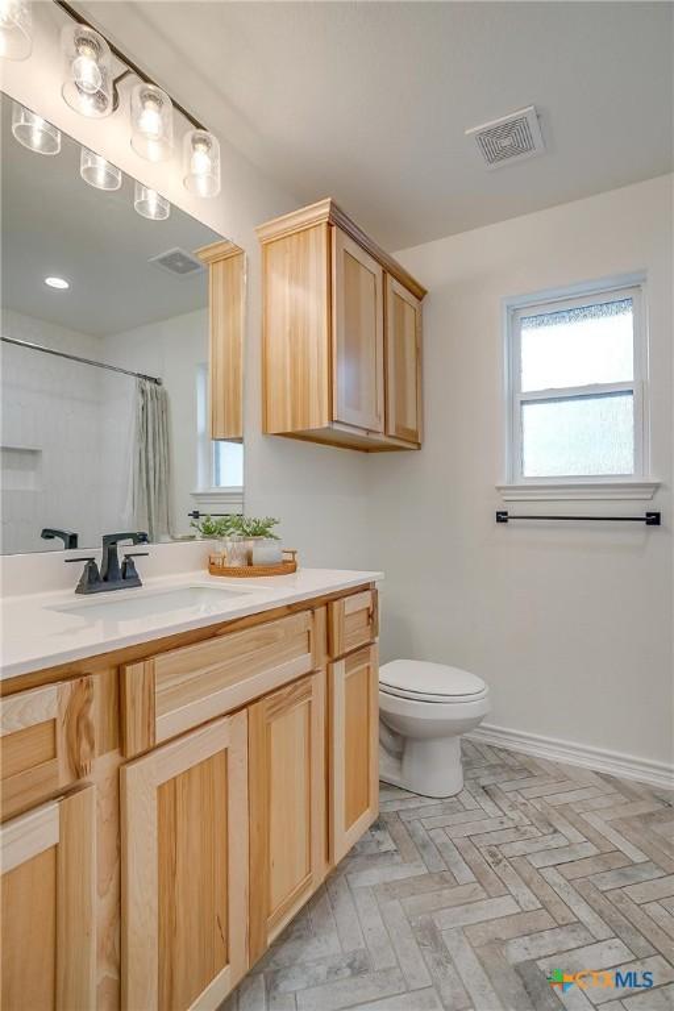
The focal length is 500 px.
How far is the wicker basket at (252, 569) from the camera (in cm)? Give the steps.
Opposite edges: (207, 567), (297, 562)
Actual size ≈ 30.0 cm
Apparent size = √((297 − 207)² + (567 − 562)²) = 90 px
Depth = focal length × actual size ÷ apparent size = 500 × 30.0 ÷ 90 = 166.7 cm
